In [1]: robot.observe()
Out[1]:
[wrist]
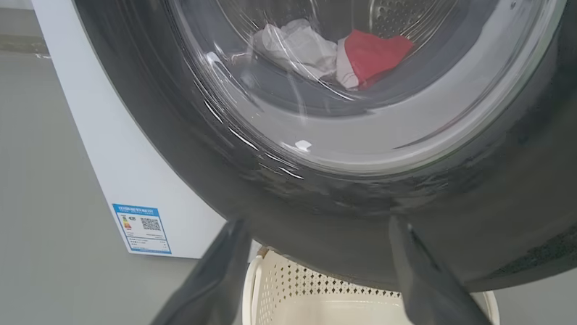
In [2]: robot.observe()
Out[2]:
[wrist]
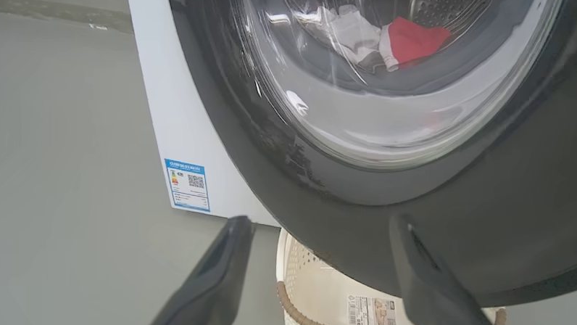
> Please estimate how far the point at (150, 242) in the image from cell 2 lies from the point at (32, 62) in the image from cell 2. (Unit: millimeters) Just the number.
732
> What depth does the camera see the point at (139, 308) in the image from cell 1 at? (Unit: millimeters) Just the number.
563
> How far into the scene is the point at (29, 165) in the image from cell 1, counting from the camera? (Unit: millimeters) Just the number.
797
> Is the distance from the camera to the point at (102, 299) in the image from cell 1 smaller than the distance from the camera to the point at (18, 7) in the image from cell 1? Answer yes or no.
Yes.
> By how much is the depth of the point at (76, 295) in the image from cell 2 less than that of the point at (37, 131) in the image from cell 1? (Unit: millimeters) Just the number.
338
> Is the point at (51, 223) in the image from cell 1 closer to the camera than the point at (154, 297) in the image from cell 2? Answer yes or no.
No.
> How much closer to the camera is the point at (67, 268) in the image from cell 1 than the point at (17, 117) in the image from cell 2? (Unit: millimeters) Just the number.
253
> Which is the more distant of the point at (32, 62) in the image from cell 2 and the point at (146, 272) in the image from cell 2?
point at (32, 62) in the image from cell 2
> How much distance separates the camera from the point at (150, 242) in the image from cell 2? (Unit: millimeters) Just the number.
647
